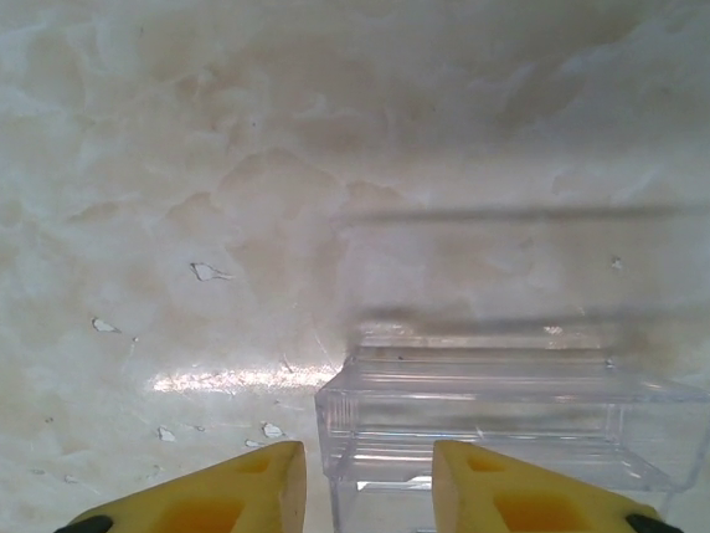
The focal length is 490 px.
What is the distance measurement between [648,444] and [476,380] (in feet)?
0.244

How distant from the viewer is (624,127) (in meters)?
0.162

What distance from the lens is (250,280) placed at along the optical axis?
0.624 ft

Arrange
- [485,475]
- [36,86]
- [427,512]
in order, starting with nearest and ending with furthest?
[485,475], [36,86], [427,512]

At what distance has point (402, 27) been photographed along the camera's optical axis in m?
0.162

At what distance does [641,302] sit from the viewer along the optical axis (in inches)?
6.92

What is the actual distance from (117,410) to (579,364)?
19.3 centimetres

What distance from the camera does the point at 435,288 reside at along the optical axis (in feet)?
0.600

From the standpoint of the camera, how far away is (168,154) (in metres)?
0.181

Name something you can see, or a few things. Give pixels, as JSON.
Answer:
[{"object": "clear tray", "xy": [515, 410]}]

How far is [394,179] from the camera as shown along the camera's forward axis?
17.5 centimetres

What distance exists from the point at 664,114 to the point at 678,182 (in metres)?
0.023

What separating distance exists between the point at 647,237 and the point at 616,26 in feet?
0.234

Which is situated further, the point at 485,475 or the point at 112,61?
the point at 112,61

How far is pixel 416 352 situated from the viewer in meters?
0.190

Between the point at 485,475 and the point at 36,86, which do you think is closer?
the point at 485,475

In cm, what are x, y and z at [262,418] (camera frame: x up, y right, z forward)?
(-6.4, -3.9, 20.5)

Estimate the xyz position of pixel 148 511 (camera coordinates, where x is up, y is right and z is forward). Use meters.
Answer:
(-0.033, -0.028, 0.066)
